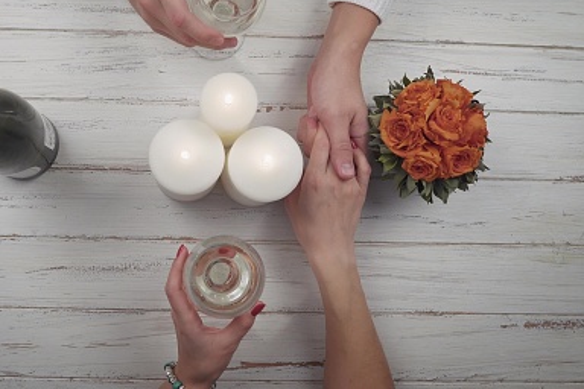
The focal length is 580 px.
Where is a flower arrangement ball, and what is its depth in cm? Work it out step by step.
Position in the image: (429, 135)
Endpoints: (405, 76), (450, 192)
Size in the image = sqrt((450 - 405)**2 + (192 - 76)**2) = 124 px
Real size ~ 13.5 cm
Depth = focal length * real size / size in the image = 580 * 13.5 / 124 = 63.1 cm
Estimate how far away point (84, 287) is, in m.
0.752
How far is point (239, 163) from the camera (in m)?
0.604
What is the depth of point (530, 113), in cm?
81.1
